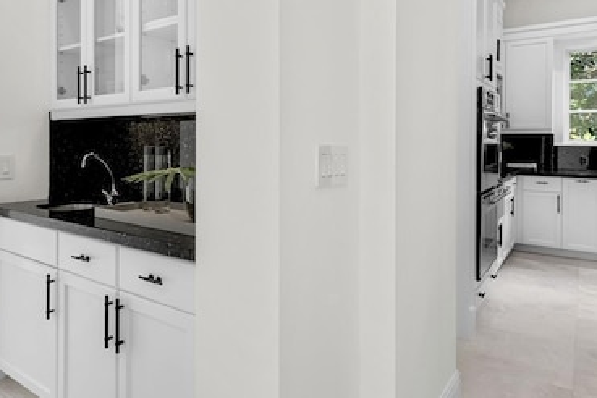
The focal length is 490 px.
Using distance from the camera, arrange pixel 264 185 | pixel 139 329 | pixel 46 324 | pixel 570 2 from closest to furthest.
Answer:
pixel 264 185, pixel 139 329, pixel 46 324, pixel 570 2

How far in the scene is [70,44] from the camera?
2325 mm

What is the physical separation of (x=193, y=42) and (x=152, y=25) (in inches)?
10.5

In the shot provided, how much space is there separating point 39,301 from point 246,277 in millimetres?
1238

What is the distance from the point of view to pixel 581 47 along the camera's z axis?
18.8ft

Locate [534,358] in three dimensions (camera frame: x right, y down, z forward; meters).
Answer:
(1.24, 0.84, 3.04)

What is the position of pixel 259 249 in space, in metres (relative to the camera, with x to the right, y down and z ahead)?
(-0.10, 0.12, 1.19)

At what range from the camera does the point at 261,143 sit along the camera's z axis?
115cm

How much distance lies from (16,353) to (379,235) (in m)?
1.68

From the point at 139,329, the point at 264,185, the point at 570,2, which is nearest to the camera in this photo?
the point at 264,185

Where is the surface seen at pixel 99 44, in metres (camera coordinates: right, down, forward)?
(-0.96, -0.74, 2.20)

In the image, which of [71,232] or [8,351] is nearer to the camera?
[71,232]

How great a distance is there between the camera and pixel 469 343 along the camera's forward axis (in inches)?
125

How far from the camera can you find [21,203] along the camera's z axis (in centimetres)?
228

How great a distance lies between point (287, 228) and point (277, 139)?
213mm

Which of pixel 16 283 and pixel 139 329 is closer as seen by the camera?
pixel 139 329

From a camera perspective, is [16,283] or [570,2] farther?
[570,2]

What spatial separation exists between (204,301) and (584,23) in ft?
17.7

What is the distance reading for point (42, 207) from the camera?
7.07ft

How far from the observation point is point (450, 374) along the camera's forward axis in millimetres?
2356

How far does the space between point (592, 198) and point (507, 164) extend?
90 centimetres

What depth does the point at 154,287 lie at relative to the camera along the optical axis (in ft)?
5.05

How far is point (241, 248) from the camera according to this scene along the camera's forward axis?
1.22 metres
